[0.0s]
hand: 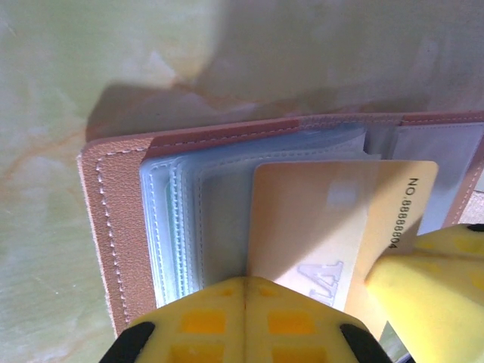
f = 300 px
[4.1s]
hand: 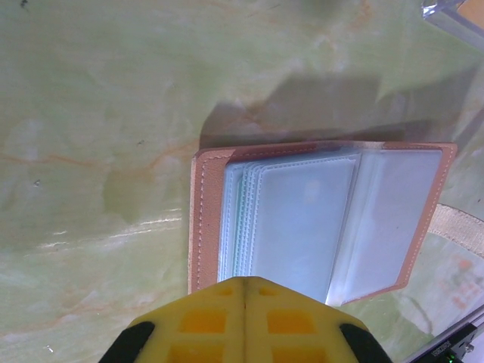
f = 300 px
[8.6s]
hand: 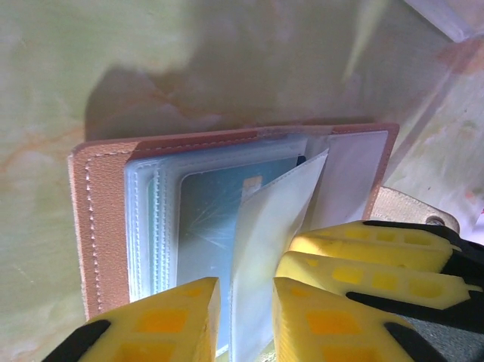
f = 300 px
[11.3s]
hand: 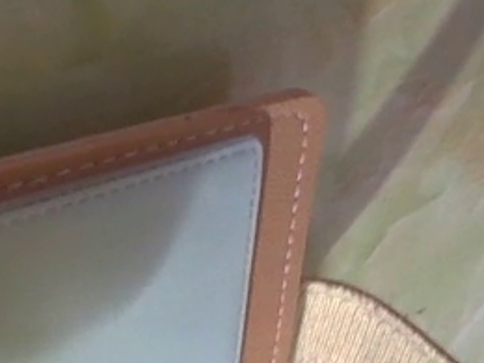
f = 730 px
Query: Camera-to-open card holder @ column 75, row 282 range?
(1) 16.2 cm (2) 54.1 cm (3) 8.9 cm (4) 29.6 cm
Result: (3)
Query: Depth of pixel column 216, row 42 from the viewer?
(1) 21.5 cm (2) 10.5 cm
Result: (2)
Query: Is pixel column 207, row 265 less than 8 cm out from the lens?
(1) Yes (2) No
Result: (2)
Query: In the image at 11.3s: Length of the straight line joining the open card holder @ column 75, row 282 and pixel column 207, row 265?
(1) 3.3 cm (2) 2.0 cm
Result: (2)
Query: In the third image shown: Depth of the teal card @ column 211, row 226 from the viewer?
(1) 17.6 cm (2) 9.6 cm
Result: (2)
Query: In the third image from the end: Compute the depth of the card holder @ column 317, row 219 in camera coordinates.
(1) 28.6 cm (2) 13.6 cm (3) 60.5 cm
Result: (2)
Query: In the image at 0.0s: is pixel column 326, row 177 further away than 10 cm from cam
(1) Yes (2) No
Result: (2)
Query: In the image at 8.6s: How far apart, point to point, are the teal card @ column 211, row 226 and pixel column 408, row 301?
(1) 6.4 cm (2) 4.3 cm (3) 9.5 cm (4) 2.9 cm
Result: (1)
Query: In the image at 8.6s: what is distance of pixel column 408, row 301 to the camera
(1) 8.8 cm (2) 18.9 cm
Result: (1)
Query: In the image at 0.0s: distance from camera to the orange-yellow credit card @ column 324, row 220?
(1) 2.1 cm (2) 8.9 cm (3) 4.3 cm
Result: (2)
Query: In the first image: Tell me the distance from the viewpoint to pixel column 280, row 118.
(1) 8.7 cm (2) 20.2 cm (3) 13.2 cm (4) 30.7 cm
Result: (1)
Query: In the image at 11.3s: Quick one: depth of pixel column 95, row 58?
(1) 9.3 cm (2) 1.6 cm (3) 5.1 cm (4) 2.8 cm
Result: (1)
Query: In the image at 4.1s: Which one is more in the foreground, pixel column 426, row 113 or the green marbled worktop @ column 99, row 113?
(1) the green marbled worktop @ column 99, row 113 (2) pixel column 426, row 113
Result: (1)
